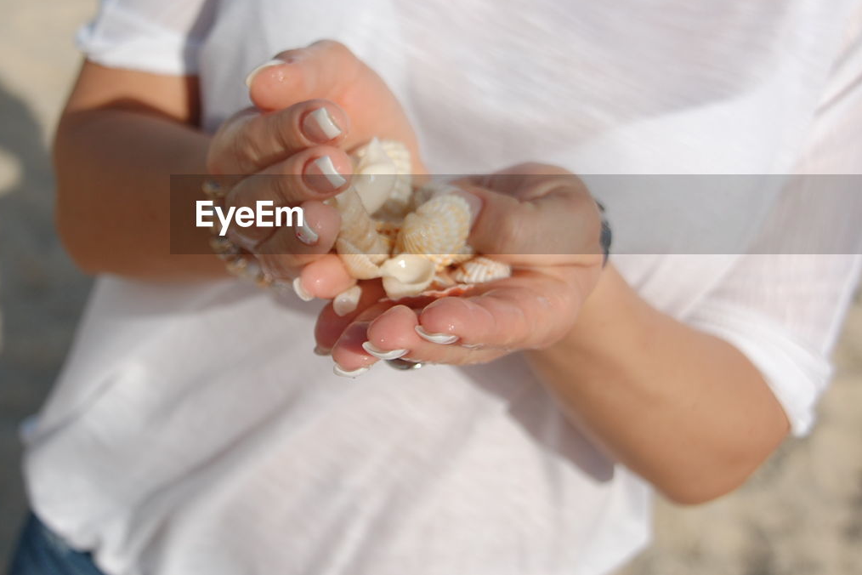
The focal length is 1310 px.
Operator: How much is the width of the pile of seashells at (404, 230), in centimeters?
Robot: Close to 8.7 cm.
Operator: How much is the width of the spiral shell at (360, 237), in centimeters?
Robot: Close to 2.7 cm.
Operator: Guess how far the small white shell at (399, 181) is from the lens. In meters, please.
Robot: I'd estimate 0.726 m.
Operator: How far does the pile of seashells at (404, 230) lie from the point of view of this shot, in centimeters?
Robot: Maybe 69.2 cm.
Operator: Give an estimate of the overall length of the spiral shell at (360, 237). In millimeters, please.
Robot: About 46 mm, I think.
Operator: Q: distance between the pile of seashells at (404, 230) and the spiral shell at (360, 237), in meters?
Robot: Estimated: 0.030 m.
